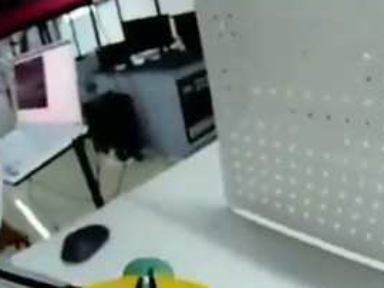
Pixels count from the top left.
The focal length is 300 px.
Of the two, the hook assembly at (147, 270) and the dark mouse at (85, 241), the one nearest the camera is the hook assembly.
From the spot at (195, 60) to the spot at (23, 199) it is 204.6 centimetres.
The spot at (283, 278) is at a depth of 37.7 centimetres.
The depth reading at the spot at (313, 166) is 38.3 centimetres.
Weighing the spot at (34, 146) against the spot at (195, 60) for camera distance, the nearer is the spot at (34, 146).
